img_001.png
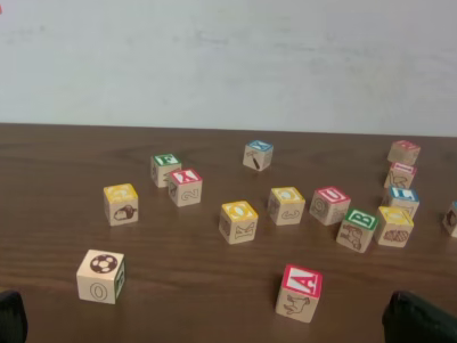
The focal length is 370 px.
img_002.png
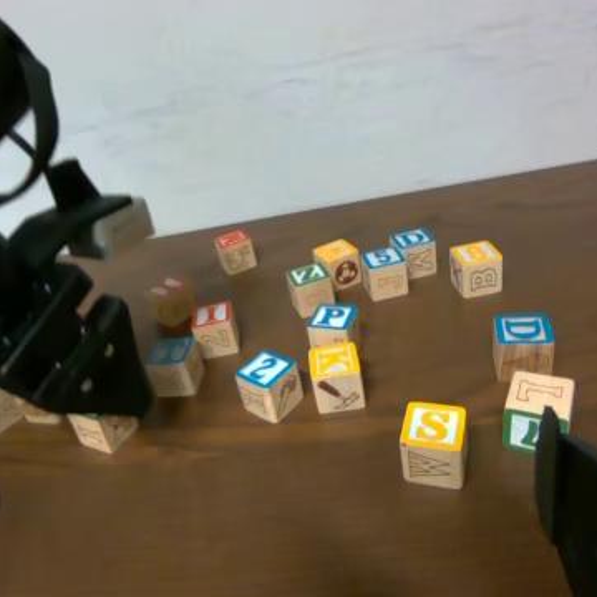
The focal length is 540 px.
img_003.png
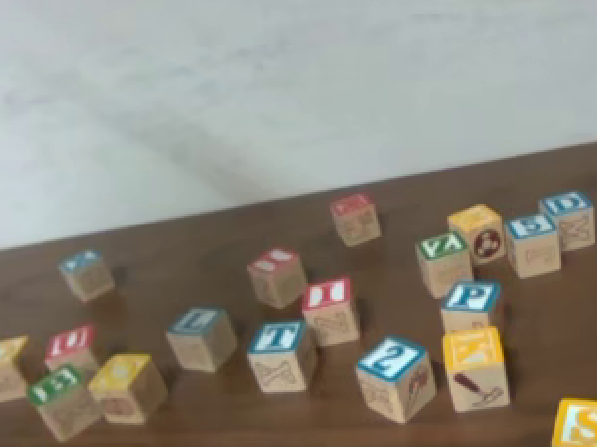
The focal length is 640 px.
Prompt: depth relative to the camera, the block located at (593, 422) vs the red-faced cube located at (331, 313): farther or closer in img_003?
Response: closer

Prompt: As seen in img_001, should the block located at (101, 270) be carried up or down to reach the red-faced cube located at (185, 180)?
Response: up

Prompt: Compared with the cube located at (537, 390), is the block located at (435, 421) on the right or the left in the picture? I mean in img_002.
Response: left

